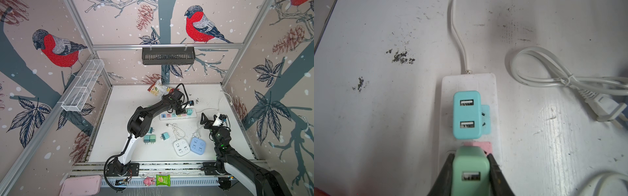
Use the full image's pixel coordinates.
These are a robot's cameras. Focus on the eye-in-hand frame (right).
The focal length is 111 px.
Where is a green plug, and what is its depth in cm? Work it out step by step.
Pixel: (470, 167)
Edges: (452, 171), (489, 171)
Size in pixels = 489 - 452 = 37 px
Real size ≈ 2.5 cm
Distance from the camera = focal length * real size / size in pixels = 111 * 2.5 / 37 = 7.5 cm
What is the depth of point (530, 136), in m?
0.155
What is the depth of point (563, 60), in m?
0.175
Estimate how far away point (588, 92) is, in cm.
14.6
